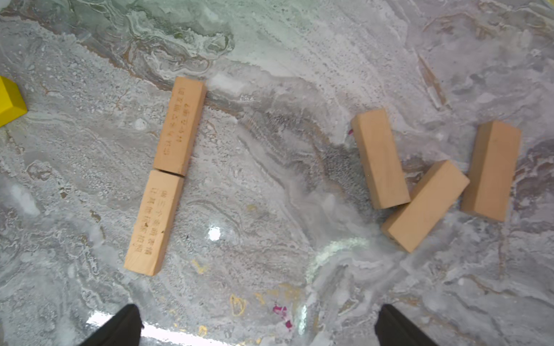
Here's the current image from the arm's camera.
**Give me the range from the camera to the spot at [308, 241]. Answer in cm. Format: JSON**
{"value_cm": 20.7}

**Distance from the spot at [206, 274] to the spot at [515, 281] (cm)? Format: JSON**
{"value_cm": 25.6}

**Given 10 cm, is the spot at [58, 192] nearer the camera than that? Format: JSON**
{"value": false}

